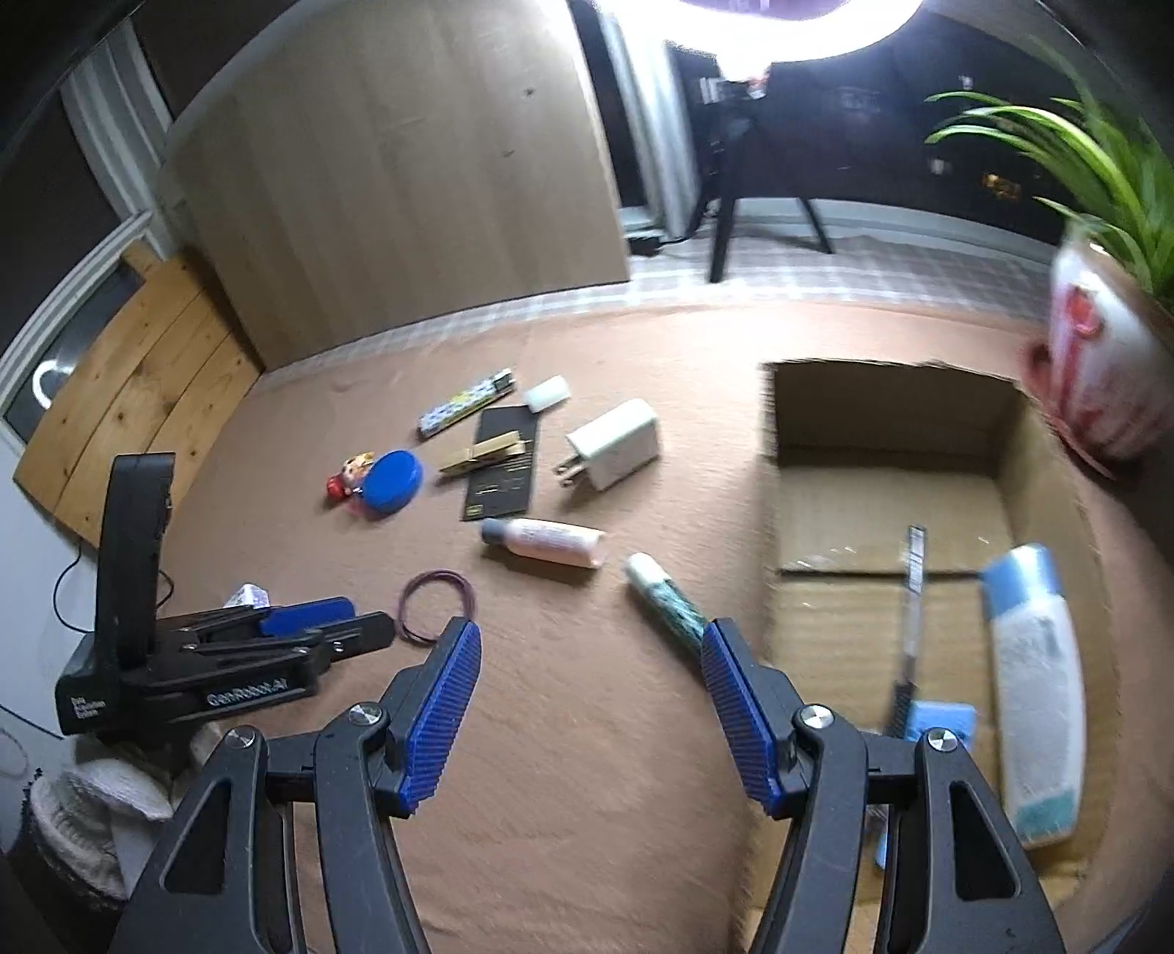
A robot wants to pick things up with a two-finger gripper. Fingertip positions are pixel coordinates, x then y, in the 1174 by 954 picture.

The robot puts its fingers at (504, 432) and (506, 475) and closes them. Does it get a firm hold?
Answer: Yes

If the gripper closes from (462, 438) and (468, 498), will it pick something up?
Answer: Yes

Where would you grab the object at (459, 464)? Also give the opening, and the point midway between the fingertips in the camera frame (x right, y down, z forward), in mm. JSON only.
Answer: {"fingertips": [[487, 429], [491, 489]], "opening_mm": 57, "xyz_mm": [-69, -36, 306]}

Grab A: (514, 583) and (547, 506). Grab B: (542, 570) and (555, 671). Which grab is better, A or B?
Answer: A

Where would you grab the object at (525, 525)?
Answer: [[529, 578], [553, 515]]

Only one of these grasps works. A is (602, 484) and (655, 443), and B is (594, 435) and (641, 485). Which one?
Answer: B

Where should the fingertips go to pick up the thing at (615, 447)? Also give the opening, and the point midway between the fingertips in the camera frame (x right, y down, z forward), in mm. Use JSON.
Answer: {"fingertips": [[567, 448], [663, 478]], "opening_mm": 66, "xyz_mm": [14, -28, 270]}

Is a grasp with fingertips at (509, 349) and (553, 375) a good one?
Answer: No

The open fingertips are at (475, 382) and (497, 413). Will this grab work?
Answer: Yes

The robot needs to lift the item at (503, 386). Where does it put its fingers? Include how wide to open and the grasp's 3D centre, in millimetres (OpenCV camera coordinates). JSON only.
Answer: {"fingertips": [[453, 390], [487, 423]], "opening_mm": 64, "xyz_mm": [-94, -82, 344]}

